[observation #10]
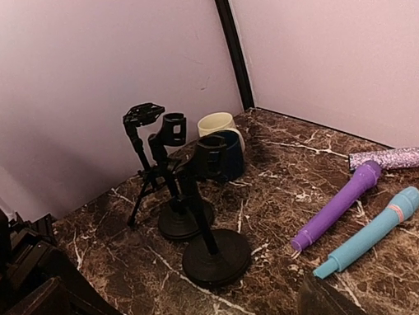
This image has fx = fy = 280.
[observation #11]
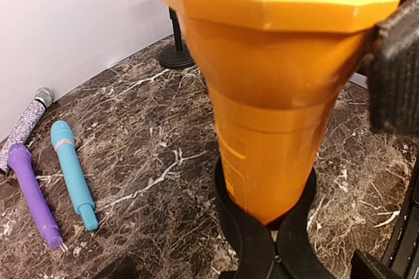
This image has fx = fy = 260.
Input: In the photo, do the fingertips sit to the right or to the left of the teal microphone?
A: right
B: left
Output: A
